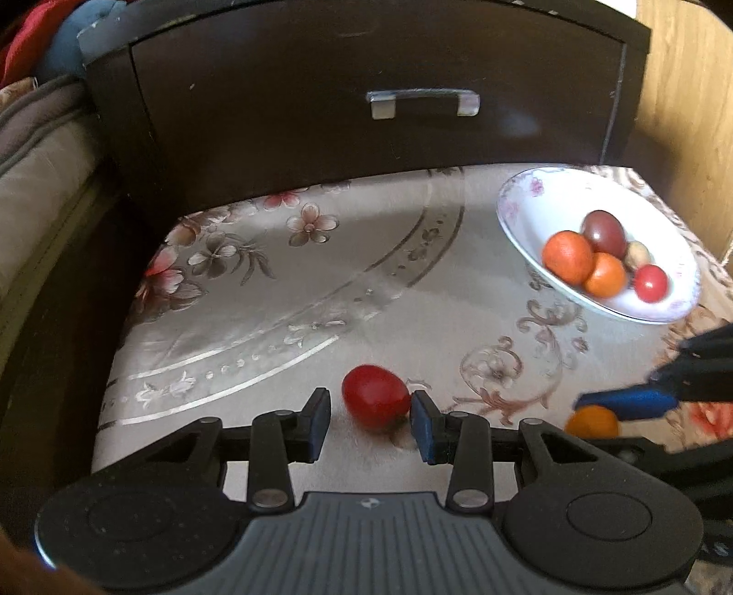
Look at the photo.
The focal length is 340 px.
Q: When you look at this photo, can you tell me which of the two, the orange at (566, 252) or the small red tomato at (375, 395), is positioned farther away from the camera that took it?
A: orange
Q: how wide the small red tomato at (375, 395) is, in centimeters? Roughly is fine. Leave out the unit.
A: 3
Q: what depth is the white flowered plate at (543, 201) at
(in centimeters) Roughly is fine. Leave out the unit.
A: 26
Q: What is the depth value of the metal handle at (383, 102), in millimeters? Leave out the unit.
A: 225
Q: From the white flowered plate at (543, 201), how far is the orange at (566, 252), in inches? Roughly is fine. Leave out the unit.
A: 4
